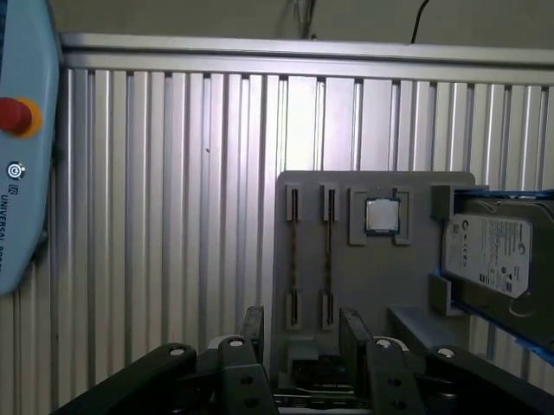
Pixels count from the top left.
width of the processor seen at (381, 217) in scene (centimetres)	3.4
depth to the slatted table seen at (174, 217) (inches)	14.1
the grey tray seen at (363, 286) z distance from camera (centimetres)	35.8
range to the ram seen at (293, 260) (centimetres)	35.4
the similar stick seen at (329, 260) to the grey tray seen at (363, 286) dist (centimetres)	4.7
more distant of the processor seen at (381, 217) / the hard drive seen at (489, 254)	processor
